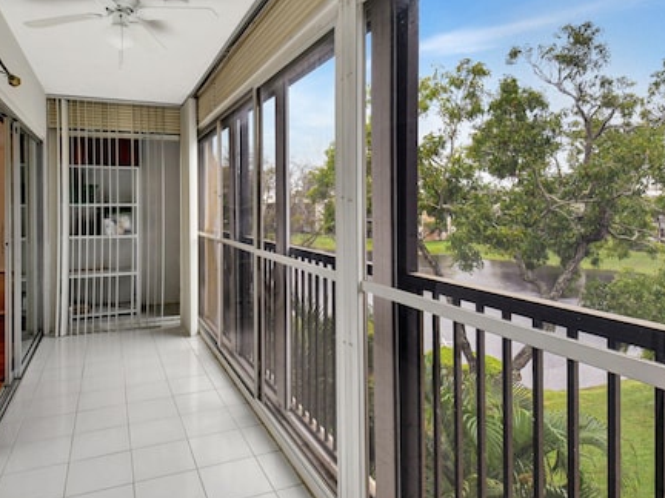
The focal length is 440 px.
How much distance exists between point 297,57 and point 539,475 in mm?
2014

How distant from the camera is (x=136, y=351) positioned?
13.1 feet

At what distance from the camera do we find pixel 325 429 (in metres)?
2.31

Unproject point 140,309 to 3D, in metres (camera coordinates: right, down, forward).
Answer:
(-2.38, 0.75, 5.19)

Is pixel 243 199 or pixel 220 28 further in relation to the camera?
pixel 243 199

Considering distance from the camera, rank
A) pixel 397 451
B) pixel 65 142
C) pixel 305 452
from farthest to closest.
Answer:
pixel 65 142 > pixel 305 452 > pixel 397 451

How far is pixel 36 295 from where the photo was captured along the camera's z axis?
4.17 m

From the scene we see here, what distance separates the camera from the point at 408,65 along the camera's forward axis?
4.95ft

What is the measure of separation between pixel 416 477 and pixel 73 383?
2.78 m

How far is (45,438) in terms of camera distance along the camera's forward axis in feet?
8.02

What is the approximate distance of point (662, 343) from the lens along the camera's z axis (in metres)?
0.94

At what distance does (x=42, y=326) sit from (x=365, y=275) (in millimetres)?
4135

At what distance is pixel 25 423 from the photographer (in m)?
2.59

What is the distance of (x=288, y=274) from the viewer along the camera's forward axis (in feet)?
8.31

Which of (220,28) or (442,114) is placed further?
(220,28)

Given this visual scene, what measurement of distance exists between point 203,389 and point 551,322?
2.71 metres

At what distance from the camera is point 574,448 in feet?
3.82

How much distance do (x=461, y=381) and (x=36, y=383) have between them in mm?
3225

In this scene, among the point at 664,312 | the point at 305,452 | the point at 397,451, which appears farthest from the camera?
the point at 305,452

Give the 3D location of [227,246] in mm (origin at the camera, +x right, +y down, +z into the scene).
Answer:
(-930, -25, 3716)

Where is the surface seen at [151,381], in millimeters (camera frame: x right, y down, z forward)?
(-1417, 1030, 3303)

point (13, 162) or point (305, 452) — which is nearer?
point (305, 452)

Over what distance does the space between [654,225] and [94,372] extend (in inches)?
147
